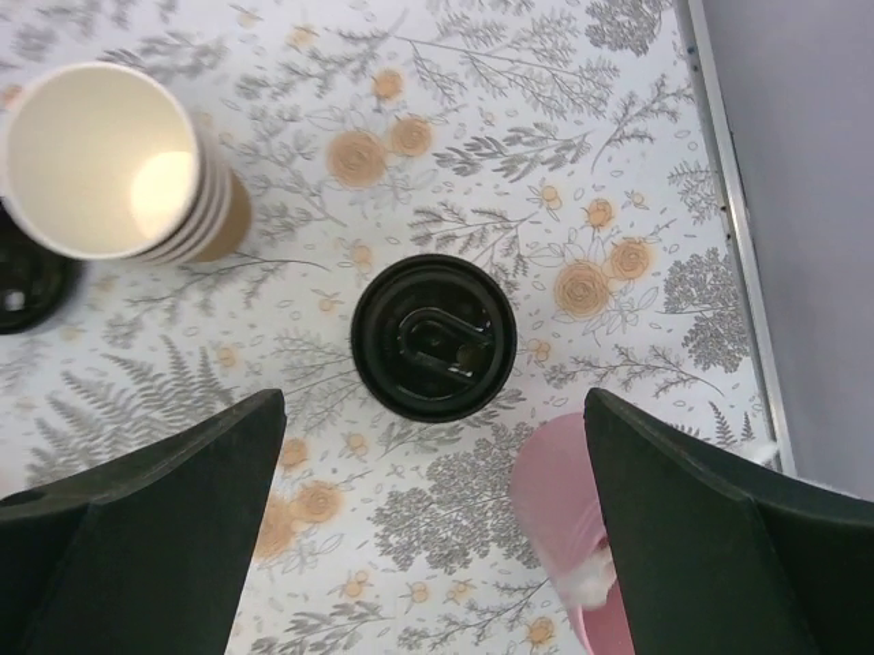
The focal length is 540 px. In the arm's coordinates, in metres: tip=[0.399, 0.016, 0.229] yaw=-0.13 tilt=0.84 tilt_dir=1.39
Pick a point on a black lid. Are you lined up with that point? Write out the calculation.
Black lid: pixel (432, 321)
Where the gripper would land if lowered straight down: (421, 363)
Gap right in the picture ≈ 0.005 m
Gap up in the picture ≈ 0.021 m
Picture right, in the arm's axes = (cos(yaw), sin(yaw)) = (cos(-0.13), sin(-0.13)) = (0.992, -0.130)
Picture up, in the arm's axes = (-sin(yaw), cos(yaw)) = (0.130, 0.992)
Move = gap right × picture right + gap up × picture up = 0.005 × (0.992, -0.130) + 0.021 × (0.130, 0.992) = (0.008, 0.020) m
Target = tip + move = (0.399, 0.016) + (0.008, 0.020) = (0.407, 0.036) m
Length of the move = √(0.008² + 0.020²) = 0.022 m
Lined up (within 0.02 m)? 0.022 ≥ 0.02, so no
